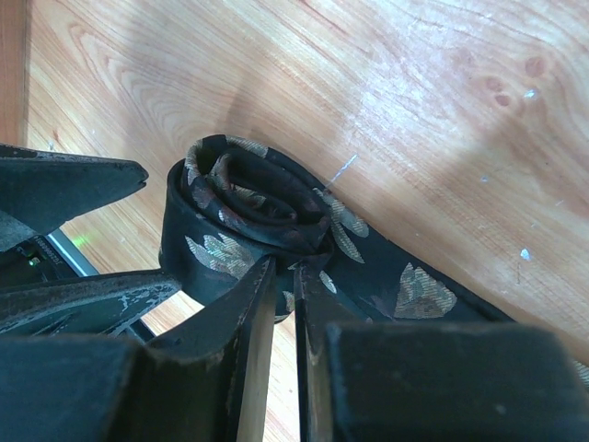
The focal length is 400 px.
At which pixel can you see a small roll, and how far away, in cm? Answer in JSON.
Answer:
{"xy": [249, 197], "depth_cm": 15.0}

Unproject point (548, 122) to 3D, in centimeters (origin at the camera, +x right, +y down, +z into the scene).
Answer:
(7.3, -2.8, 11.1)

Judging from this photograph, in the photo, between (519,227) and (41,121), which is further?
(41,121)

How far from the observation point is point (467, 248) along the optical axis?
13.9 cm

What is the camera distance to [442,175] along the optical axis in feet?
0.44

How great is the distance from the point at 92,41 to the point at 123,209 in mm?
99

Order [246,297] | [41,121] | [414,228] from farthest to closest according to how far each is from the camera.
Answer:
[41,121], [414,228], [246,297]

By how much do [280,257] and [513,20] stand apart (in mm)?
101

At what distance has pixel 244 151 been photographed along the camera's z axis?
155 mm

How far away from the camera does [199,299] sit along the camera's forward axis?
0.526 feet

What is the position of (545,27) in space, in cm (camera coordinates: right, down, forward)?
(6.7, -5.2, 10.3)

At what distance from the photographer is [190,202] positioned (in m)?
0.14

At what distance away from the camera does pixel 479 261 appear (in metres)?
0.14

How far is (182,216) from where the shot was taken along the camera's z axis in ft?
0.48

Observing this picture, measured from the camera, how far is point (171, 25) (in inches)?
6.77

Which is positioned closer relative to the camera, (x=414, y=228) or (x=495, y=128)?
(x=495, y=128)

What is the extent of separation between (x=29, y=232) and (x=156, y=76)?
9.3cm

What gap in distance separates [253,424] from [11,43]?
0.852 feet
